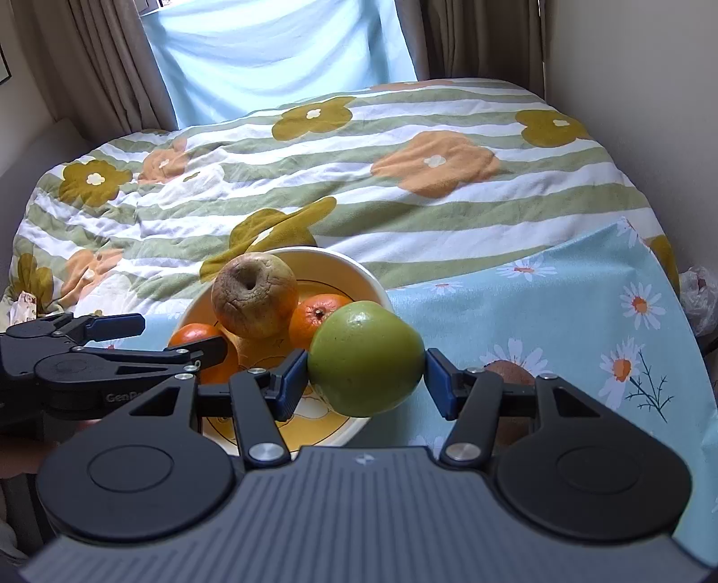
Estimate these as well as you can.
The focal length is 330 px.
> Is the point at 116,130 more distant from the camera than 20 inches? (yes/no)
yes
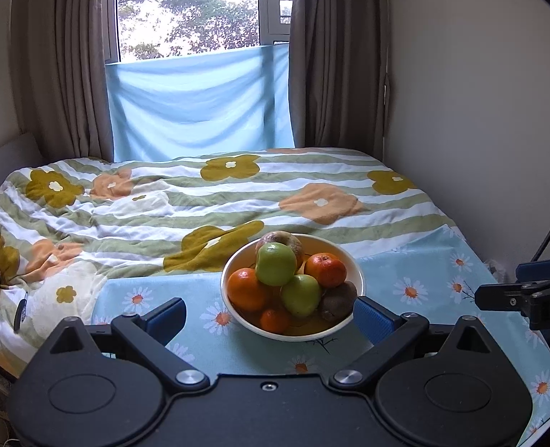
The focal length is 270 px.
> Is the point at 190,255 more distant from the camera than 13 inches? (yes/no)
yes
